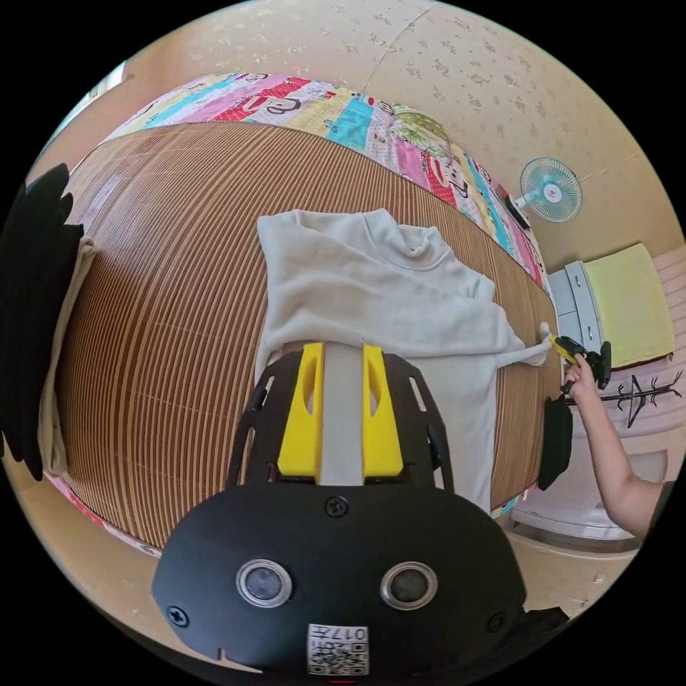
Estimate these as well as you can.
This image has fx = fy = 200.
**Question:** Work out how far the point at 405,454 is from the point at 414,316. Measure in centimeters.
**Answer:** Roughly 28.8 cm in a straight line.

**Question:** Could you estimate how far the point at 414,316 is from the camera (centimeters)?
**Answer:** Around 32.2 cm.

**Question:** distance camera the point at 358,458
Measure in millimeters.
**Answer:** Approximately 262 mm.

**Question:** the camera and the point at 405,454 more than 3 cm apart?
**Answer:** yes

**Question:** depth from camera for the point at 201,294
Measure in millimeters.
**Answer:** About 211 mm from the camera.

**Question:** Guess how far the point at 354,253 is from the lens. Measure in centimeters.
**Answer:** Close to 29.0 cm.

